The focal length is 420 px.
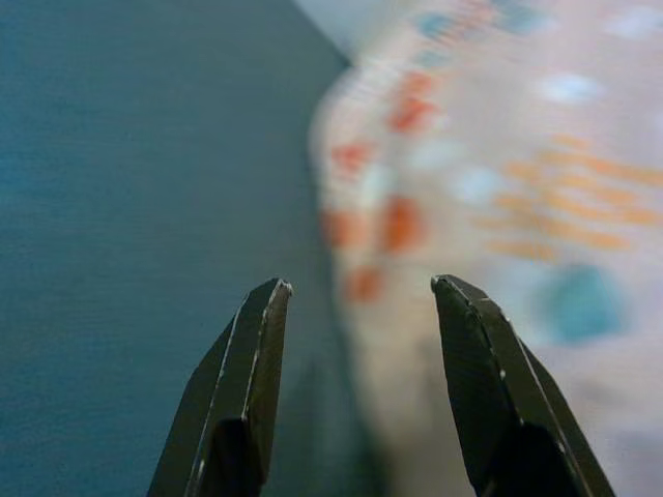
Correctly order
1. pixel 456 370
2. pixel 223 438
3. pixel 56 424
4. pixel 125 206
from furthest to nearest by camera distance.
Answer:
pixel 125 206
pixel 56 424
pixel 456 370
pixel 223 438

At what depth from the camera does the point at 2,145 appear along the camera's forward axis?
6.06 inches

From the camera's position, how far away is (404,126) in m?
0.226

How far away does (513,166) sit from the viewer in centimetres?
16.7

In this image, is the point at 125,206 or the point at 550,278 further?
the point at 125,206

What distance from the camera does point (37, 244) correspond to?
0.143 metres

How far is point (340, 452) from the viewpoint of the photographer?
16.6cm

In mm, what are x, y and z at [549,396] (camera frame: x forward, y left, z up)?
(72, -37, -25)

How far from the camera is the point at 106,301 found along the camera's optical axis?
0.492 feet

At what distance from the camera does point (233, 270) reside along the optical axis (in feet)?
0.658

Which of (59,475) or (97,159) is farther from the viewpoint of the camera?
(97,159)

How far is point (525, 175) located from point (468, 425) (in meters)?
0.110

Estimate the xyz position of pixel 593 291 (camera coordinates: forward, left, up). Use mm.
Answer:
(128, -78, -13)

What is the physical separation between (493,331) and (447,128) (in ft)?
0.468

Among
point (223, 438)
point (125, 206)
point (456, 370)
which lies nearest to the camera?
point (223, 438)

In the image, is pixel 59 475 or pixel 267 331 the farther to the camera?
pixel 59 475

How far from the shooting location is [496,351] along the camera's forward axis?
3.06 inches

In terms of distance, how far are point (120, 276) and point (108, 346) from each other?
1.14 inches

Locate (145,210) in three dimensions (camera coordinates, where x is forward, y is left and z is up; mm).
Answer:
(186, 84, 16)

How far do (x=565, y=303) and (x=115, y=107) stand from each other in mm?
215

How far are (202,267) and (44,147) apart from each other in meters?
0.078

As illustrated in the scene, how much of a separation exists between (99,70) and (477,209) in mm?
198

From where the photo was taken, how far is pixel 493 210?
0.532 ft
